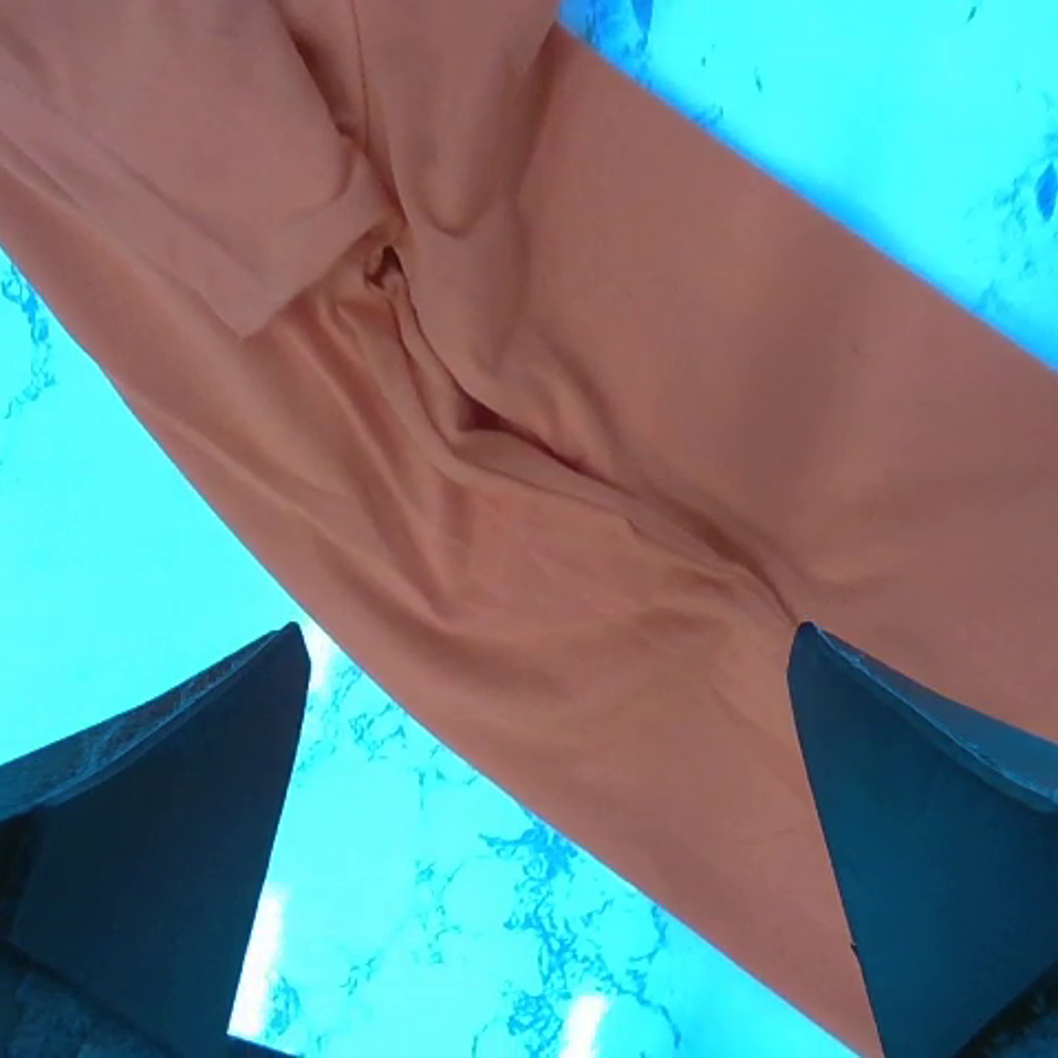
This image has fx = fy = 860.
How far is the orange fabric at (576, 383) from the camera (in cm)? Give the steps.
Actual span ≈ 20.0 cm
Endpoints: (365, 666), (743, 161)
Span in the image = √((743 - 365)² + (666 - 161)²) = 631 px
Depth = focal length × actual span / span in the image = 860 × 20.0 / 631 = 27.3 cm
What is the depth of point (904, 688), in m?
0.115
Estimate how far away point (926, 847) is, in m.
0.097
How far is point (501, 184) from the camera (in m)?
0.255
